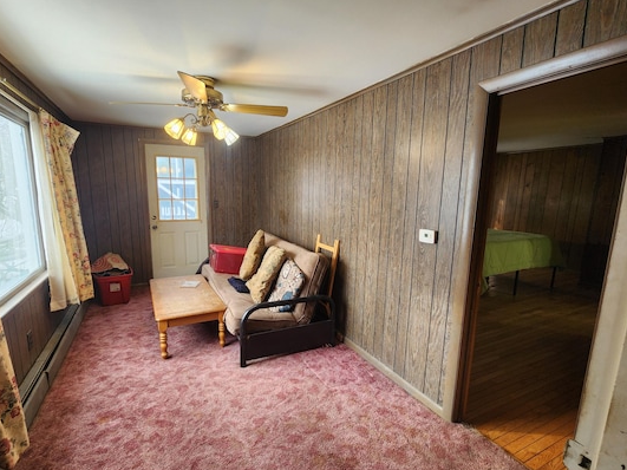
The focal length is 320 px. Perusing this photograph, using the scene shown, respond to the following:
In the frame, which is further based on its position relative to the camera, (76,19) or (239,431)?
(239,431)

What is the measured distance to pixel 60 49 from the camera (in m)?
1.81

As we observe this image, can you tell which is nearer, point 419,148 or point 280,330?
point 419,148

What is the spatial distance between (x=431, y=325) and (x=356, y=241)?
0.94 metres

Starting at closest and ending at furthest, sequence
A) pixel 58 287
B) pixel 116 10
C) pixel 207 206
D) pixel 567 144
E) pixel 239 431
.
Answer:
pixel 116 10, pixel 239 431, pixel 58 287, pixel 207 206, pixel 567 144

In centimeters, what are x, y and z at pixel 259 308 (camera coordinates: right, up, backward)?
(-45, -60, -256)

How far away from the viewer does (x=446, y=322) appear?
198 centimetres

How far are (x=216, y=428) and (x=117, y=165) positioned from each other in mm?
3620

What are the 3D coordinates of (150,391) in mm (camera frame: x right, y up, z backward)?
(-1137, -1090, -2147)

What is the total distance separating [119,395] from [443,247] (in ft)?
7.71

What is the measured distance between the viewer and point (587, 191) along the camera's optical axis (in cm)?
529

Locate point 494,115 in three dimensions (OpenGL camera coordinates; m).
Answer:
(0.96, 0.64, -1.75)

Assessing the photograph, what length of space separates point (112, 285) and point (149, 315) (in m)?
0.69

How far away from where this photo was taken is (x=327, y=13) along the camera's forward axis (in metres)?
1.48

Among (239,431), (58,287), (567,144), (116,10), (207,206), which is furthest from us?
(567,144)

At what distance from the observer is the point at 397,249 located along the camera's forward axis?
2320mm

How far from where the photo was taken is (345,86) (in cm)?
248

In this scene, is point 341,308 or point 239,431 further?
point 341,308

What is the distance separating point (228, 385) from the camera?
225cm

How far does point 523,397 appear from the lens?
2.28m

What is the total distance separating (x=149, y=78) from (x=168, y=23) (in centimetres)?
91

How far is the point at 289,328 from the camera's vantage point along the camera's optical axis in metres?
2.67

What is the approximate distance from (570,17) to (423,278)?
1.45 metres
